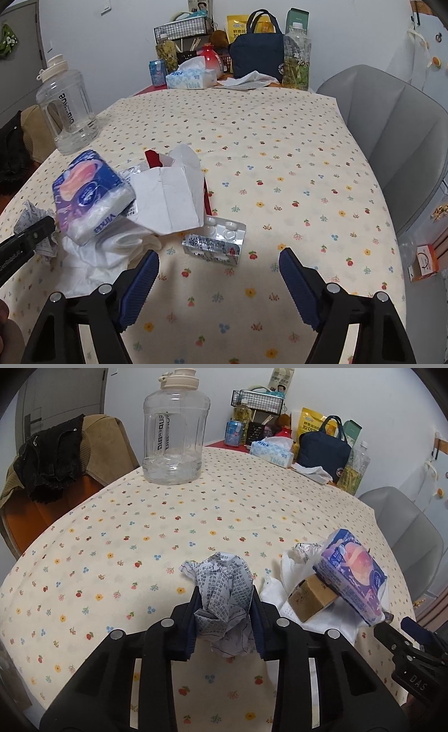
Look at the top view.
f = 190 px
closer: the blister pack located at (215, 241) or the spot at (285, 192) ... the blister pack located at (215, 241)
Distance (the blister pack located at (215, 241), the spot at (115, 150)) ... 263 mm
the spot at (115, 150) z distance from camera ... 291 mm
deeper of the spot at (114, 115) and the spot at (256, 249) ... the spot at (114, 115)
